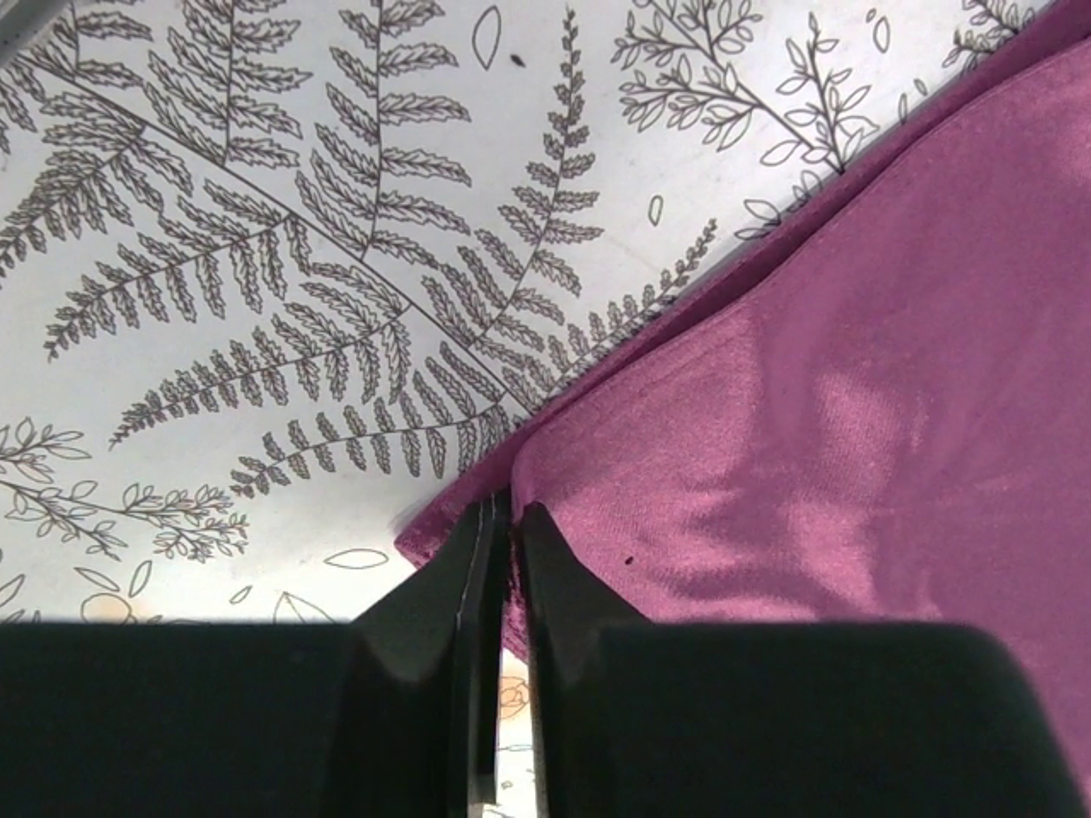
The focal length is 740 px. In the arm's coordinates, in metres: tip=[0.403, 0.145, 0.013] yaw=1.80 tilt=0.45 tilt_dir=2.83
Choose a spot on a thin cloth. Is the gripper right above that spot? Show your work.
Thin cloth: pixel (924, 442)
Going straight down, the gripper lands at: (509, 509)
Error right in the image ≈ 0.094 m
Error up in the image ≈ 0.005 m
Image right, in the arm's axes = (cos(yaw), sin(yaw)) = (cos(1.80), sin(1.80)) = (-0.227, 0.974)
Image up, in the arm's axes = (-sin(yaw), cos(yaw)) = (-0.974, -0.227)
Move = error right × image right + error up × image up = 0.094 × (-0.227, 0.974) + 0.005 × (-0.974, -0.227) = (-0.026, 0.090) m
Target = tip + move = (0.403, 0.145) + (-0.026, 0.090) = (0.377, 0.235) m
Length of the move = √((-0.026)² + 0.090²) = 0.094 m
Lined up (within 0.02 m)? 0.094 ≥ 0.02, so no
